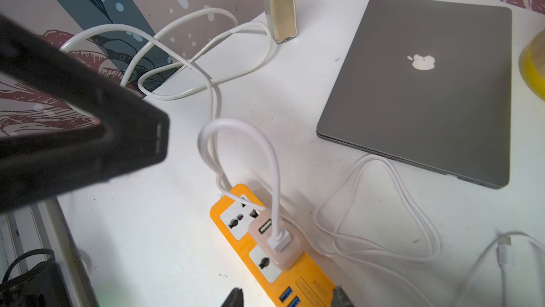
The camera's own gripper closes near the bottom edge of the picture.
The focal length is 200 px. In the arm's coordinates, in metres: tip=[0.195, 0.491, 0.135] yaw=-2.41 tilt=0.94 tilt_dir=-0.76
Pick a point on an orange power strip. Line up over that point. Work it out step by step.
Orange power strip: pixel (299, 288)
Going straight down, the gripper lands at: (296, 296)
Offset right in the picture ≈ 0.003 m
Offset up in the picture ≈ 0.007 m
Picture right, in the arm's axes = (cos(yaw), sin(yaw)) = (cos(-2.41), sin(-2.41)) = (-0.744, -0.668)
Picture up, in the arm's axes = (-sin(yaw), cos(yaw)) = (0.668, -0.744)
Move = offset right × picture right + offset up × picture up = 0.003 × (-0.744, -0.668) + 0.007 × (0.668, -0.744) = (0.002, -0.007) m
New position = tip + move = (0.195, 0.491) + (0.002, -0.007) = (0.197, 0.484) m
Length of the move = √(0.002² + (-0.007)²) = 0.007 m
Lined up to begin with (within 0.02 m)? 0.007 < 0.02, so yes
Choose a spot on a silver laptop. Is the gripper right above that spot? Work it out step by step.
Silver laptop: pixel (417, 107)
Going straight down, the gripper lands at: (296, 296)
Offset right in the picture ≈ 0.159 m
Offset up in the picture ≈ 0.204 m
Picture right, in the arm's axes = (cos(yaw), sin(yaw)) = (cos(-2.41), sin(-2.41)) = (-0.744, -0.668)
Picture up, in the arm's axes = (-sin(yaw), cos(yaw)) = (0.668, -0.744)
Move = offset right × picture right + offset up × picture up = 0.159 × (-0.744, -0.668) + 0.204 × (0.668, -0.744) = (0.018, -0.258) m
New position = tip + move = (0.195, 0.491) + (0.018, -0.258) = (0.213, 0.233) m
Length of the move = √(0.018² + (-0.258)²) = 0.259 m
Lined up (within 0.02 m)? 0.259 ≥ 0.02, so no
